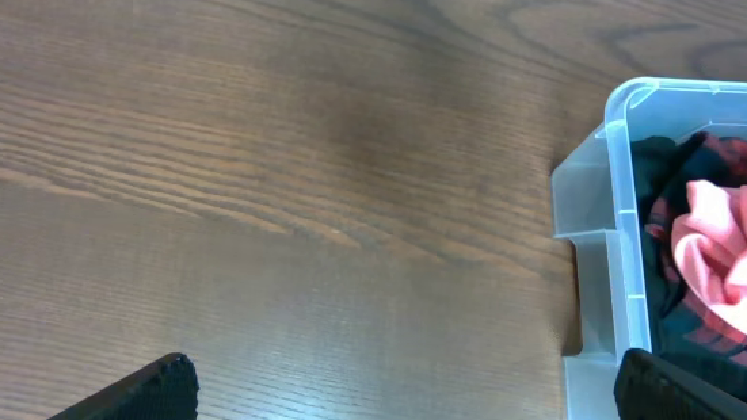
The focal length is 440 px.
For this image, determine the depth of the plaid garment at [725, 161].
31.9 centimetres

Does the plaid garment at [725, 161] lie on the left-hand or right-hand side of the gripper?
right

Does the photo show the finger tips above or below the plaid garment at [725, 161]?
below

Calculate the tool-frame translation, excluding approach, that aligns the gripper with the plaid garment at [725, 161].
right: 24.1 centimetres and down: 3.0 centimetres

